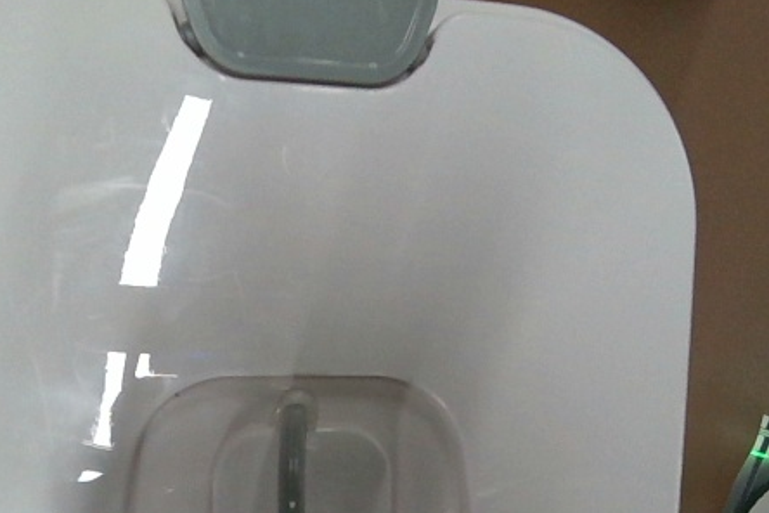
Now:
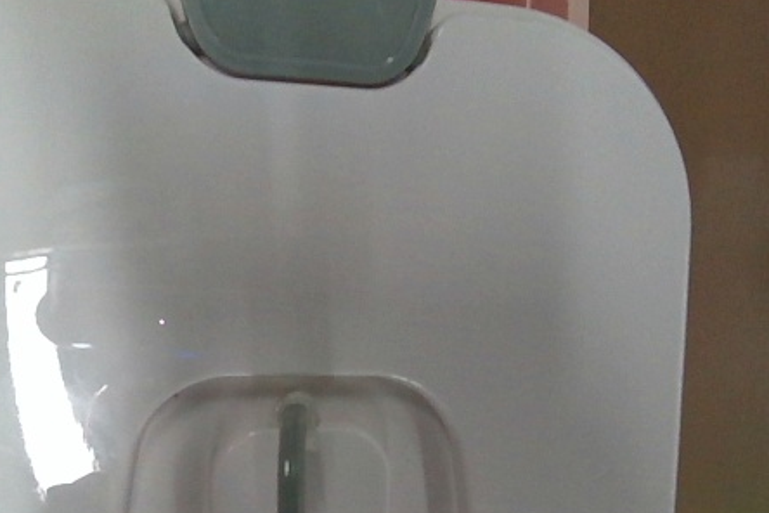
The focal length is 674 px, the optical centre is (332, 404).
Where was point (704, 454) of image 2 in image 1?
out of view
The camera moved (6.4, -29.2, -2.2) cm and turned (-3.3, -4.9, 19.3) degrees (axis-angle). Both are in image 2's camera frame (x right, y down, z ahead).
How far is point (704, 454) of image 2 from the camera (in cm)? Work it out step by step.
Same point in image 1: out of view, so can't triangulate
Depth by eye ≈ 57.0 cm
